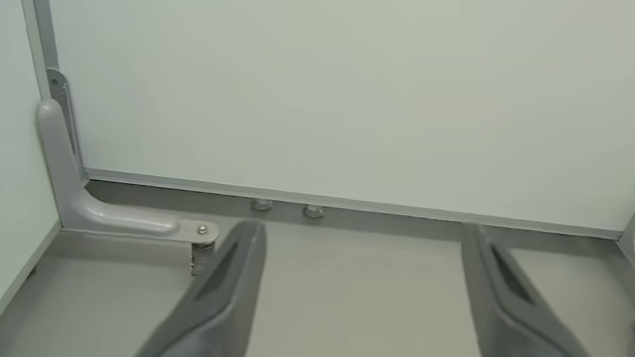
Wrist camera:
How much farther from the camera is pixel [414, 242] than pixel [436, 351]?
229 mm.

Estimate depth: pixel [320, 71].
775 mm.

Estimate how far pixel [218, 90] lies from pixel [418, 105] in the physical scene.
314 mm.

